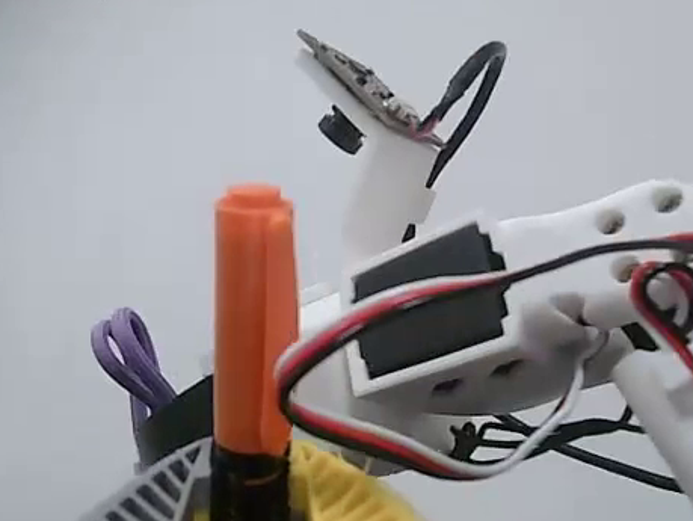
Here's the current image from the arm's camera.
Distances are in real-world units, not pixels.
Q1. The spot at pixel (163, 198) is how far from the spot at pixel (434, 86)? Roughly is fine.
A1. Looks like 445 millimetres.

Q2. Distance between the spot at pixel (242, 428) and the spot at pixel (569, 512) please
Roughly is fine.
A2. About 614 millimetres.

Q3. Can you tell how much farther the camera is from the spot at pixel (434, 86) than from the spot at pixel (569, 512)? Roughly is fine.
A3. I'd say 214 millimetres.

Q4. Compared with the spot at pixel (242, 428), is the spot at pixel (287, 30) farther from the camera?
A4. Yes

